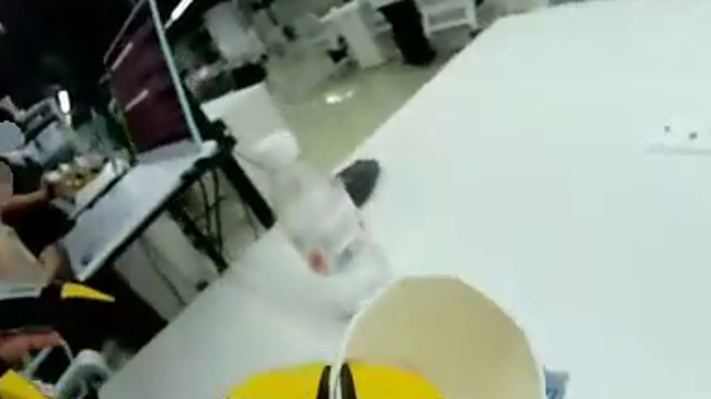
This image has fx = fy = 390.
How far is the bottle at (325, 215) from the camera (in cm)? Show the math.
Physical size: about 5.4 cm
Edges: (290, 239), (349, 200)
Size in the image = sqrt((349 - 290)^2 + (239 - 200)^2) = 71 px
Distance = focal length * physical size / size in the image = 390 * 5.4 / 71 = 29.7 cm
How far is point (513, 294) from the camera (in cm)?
27.6
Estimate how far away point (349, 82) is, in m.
4.084
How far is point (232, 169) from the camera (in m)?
0.711
